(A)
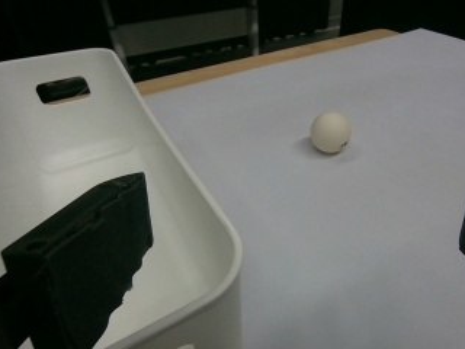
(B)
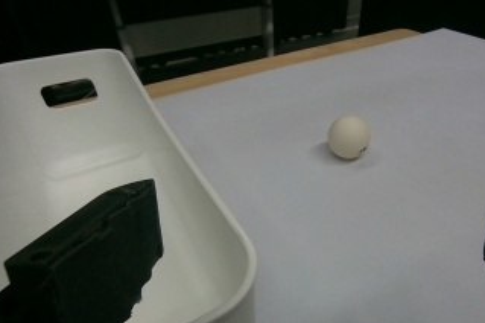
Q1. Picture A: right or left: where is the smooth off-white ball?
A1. right

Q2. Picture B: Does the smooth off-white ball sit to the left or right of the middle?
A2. right

